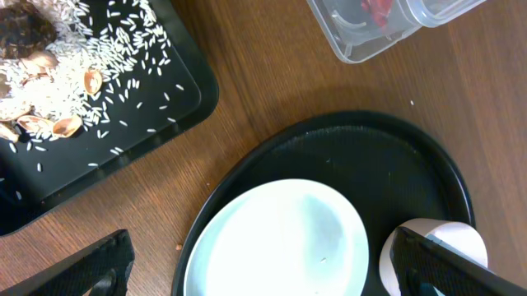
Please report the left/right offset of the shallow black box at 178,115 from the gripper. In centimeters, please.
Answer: left 7 centimeters
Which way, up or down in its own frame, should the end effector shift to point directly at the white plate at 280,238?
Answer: down
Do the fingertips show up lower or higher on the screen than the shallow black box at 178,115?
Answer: lower
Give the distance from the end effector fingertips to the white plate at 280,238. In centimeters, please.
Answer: around 18 centimeters
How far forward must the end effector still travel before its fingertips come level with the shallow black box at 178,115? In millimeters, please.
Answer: around 147 millimeters
